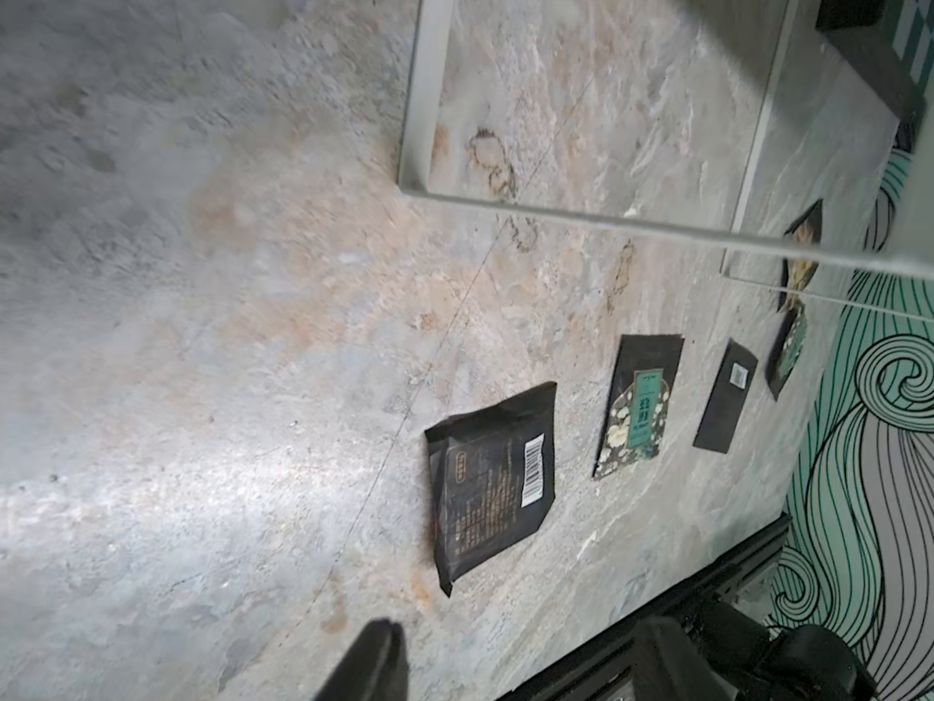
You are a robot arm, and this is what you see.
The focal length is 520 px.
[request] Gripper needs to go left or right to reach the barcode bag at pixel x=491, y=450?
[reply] left
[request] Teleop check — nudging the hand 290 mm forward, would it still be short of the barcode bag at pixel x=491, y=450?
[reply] no
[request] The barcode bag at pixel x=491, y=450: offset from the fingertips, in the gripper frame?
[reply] left: 14 mm, down: 61 mm, forward: 137 mm
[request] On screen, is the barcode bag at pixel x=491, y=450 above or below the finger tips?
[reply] above
